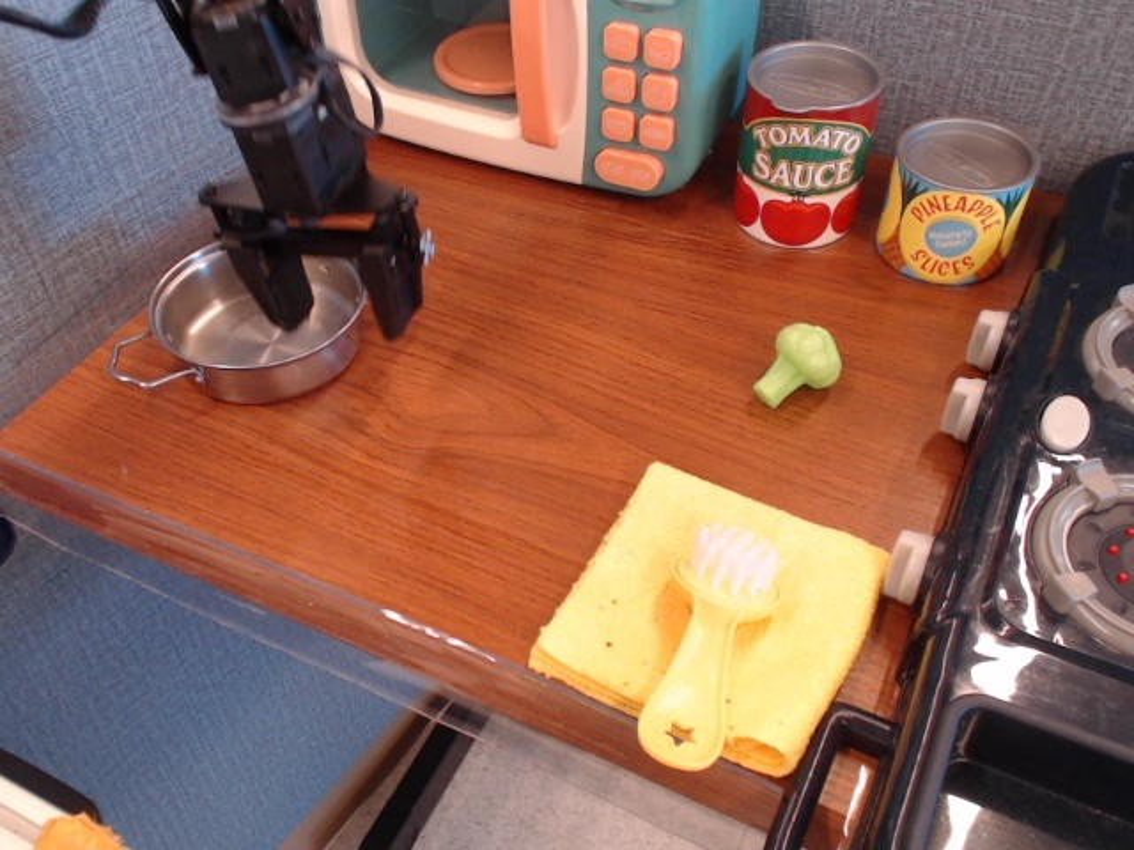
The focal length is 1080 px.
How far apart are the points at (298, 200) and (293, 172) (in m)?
0.013
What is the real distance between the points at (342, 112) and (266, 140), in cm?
3.9
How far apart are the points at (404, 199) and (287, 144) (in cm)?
4.9
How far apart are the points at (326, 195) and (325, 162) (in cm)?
1.3
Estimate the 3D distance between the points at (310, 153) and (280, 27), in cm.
4.7
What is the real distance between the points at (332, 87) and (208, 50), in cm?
5.4
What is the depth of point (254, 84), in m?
0.400
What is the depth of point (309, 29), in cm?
40.9
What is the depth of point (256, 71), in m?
0.397
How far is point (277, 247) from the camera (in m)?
0.464
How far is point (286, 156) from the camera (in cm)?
41.8
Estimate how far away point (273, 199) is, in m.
0.436
